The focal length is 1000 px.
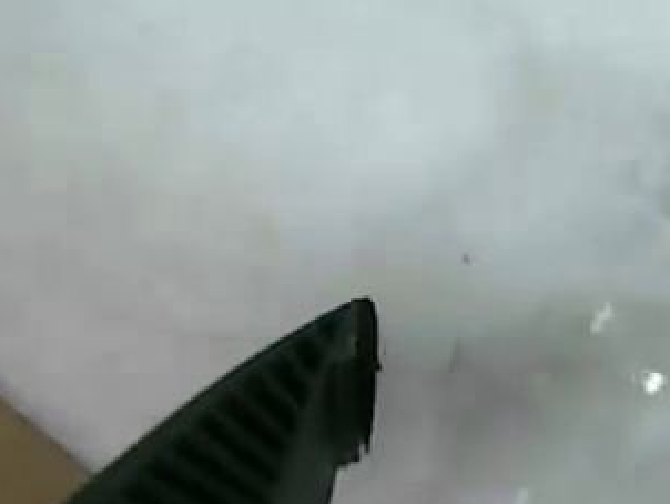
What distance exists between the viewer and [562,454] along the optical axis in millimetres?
149

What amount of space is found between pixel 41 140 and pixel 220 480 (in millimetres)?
65

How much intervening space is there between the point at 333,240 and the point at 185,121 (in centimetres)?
2.6

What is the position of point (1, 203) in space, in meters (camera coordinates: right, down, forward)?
(-0.048, -0.007, 0.152)

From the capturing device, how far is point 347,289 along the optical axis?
0.145m

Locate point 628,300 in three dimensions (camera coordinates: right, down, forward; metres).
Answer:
(0.041, 0.007, 0.137)

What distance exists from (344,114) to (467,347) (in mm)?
39

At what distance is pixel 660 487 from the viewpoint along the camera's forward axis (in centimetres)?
14.6

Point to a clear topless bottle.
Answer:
[600,476]

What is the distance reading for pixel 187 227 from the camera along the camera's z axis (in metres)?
0.146

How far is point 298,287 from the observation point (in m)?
0.146

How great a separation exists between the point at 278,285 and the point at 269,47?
35 millimetres

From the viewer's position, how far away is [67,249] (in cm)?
15.2

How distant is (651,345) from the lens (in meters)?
0.139

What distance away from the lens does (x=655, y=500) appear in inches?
5.79
